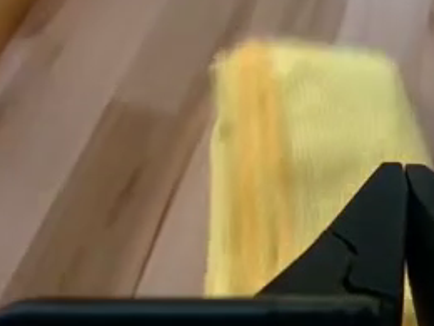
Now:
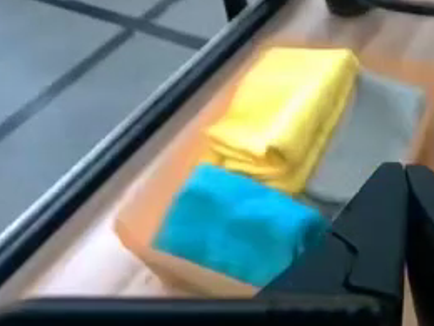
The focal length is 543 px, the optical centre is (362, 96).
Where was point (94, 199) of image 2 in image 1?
out of view
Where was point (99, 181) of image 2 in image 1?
out of view
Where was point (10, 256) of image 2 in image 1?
out of view
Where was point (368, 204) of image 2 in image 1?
on the gripper
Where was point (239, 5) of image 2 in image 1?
out of view
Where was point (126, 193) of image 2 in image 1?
out of view
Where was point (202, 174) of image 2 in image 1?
out of view
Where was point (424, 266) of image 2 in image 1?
on the gripper
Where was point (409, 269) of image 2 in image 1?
on the gripper
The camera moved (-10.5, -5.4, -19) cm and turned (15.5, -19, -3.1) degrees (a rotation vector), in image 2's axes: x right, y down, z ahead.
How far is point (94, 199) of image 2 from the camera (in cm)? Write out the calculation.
Match in image 1: out of view, so can't triangulate
Estimated depth: about 49.8 cm
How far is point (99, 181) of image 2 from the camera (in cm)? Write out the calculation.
Match in image 1: out of view, so can't triangulate
Estimated depth: about 51.0 cm
